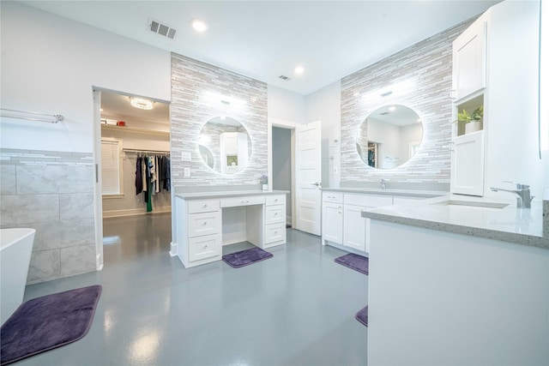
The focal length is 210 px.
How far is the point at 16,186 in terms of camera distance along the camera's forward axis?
205 centimetres

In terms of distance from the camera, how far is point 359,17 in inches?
87.5

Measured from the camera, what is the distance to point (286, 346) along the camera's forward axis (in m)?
1.33

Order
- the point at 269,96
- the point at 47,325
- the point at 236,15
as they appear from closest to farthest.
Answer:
the point at 47,325 < the point at 236,15 < the point at 269,96

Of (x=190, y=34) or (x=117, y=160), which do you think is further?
(x=117, y=160)

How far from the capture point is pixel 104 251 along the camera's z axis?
2.98m

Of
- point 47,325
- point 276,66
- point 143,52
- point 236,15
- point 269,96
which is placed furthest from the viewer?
point 269,96

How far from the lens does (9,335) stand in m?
1.39

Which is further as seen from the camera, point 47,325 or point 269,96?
point 269,96

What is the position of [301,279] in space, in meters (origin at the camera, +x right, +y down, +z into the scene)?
(0.29, 1.02, 2.18)

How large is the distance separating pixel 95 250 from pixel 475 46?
430 centimetres

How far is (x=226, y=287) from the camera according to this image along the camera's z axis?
2.05 meters

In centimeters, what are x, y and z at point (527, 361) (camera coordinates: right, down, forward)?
(71, 50, 58)

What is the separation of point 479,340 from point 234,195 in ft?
8.12

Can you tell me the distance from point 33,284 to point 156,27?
3.03 meters

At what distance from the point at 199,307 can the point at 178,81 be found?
9.29ft

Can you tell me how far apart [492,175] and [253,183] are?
2.90 metres

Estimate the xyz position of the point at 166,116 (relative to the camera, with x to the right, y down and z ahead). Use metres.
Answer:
(-2.91, -1.81, 5.58)

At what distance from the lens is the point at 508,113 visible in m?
1.53

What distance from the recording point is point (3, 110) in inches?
77.2

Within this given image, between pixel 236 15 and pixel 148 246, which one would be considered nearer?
pixel 236 15

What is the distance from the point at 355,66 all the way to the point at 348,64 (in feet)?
0.43

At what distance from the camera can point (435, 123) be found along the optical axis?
2547mm
